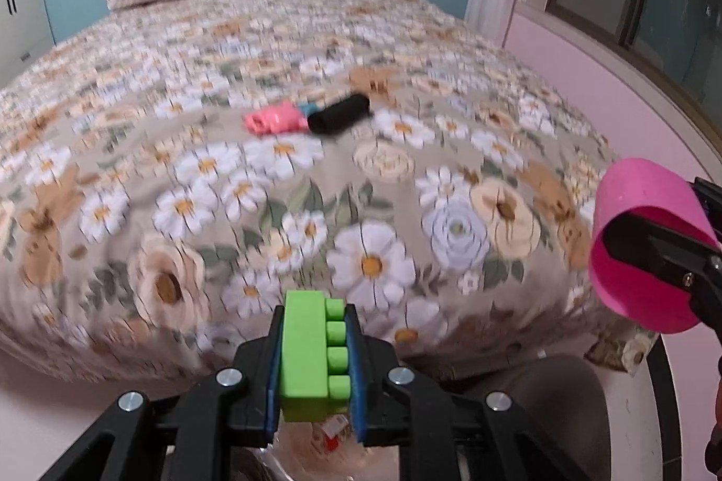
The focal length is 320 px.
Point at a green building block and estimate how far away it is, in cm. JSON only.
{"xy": [313, 357], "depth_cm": 9.2}
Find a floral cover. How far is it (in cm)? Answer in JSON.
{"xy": [107, 225], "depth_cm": 26.5}
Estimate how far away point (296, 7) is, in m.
0.90
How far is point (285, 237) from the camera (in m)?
0.27
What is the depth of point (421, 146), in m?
0.34
